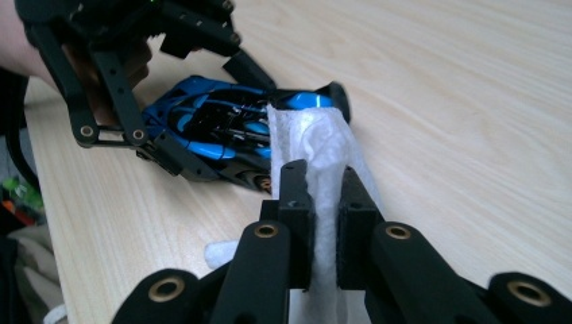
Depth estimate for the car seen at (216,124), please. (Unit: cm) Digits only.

17.6

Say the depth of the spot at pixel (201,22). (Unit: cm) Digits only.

17.2

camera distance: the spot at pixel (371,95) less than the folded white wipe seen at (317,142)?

No.

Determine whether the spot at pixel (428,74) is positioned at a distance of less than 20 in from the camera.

Yes.

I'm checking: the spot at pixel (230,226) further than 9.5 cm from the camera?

Yes.

